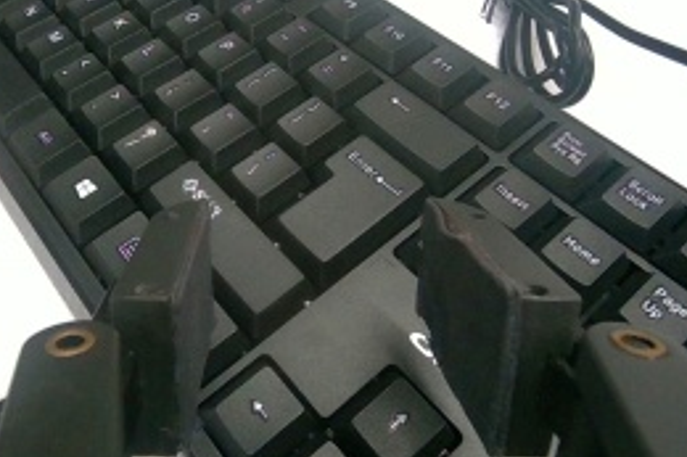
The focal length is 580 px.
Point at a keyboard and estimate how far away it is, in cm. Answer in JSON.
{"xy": [144, 43], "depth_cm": 17.8}
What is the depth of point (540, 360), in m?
0.071
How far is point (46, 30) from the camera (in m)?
0.186
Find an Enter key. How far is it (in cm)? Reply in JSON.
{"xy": [315, 225], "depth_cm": 13.5}
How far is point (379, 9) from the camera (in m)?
0.178
